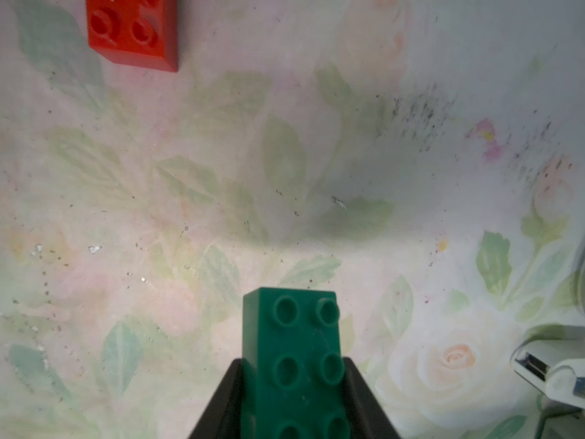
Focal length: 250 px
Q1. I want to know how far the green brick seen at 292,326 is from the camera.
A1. About 6.8 cm

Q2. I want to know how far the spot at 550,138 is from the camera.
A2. About 17.1 cm

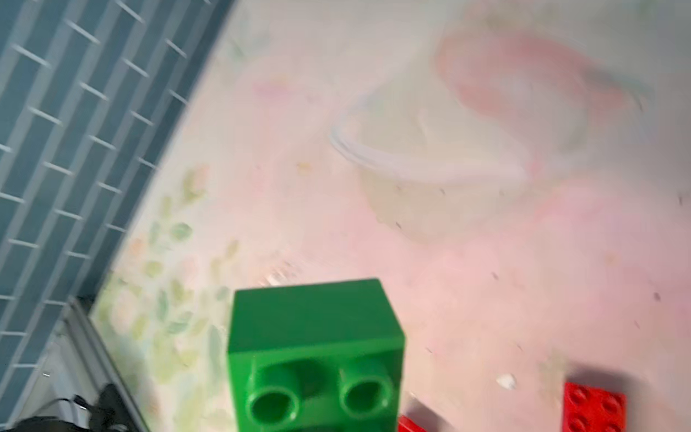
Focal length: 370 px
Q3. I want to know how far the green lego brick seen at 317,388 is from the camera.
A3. About 6.9 cm

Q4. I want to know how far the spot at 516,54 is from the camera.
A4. About 36.3 cm

